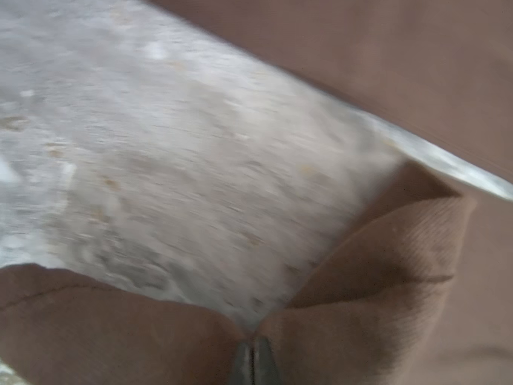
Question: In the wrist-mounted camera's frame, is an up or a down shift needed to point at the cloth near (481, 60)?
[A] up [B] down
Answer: A

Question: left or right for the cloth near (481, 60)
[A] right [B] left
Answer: A

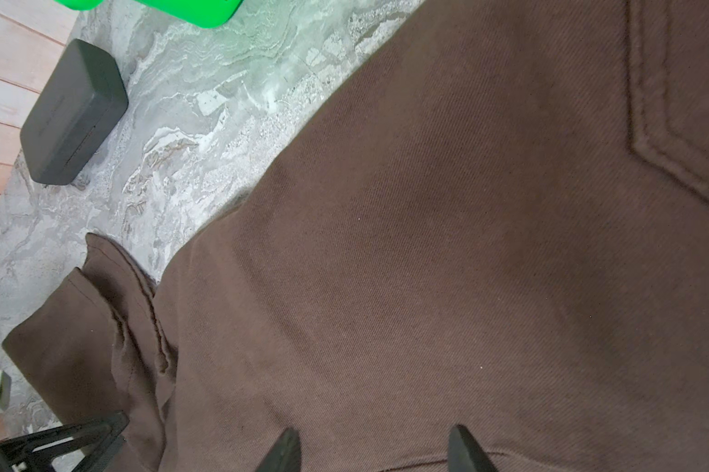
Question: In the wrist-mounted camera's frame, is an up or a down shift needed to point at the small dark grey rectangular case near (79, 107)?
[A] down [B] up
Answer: B

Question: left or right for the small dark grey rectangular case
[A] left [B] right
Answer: A

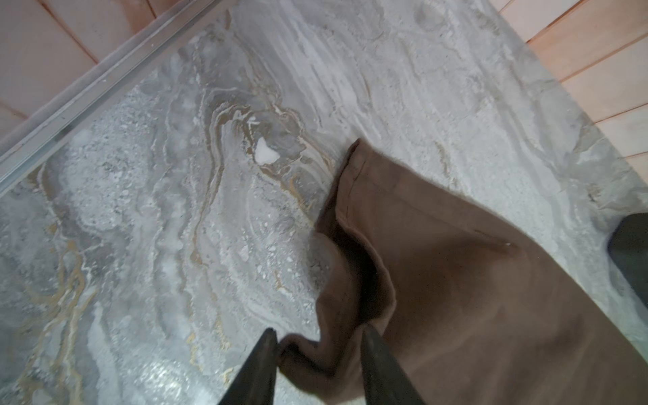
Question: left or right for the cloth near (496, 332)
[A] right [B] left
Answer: A

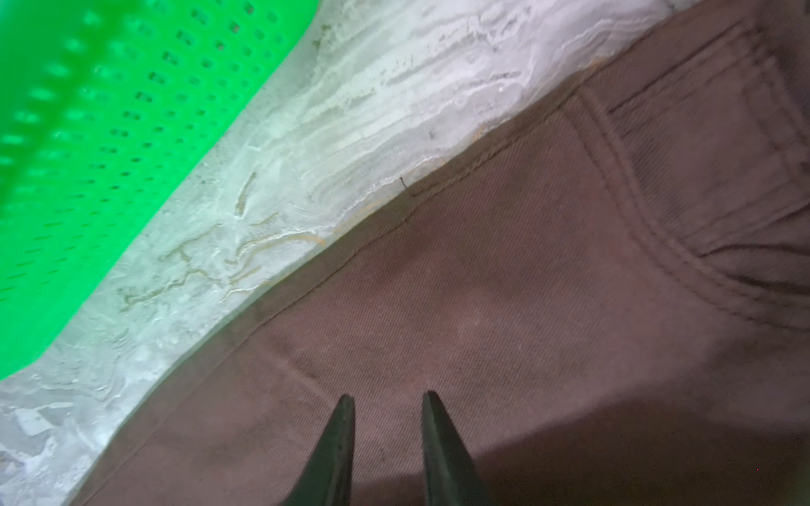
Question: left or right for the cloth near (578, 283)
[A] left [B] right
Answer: B

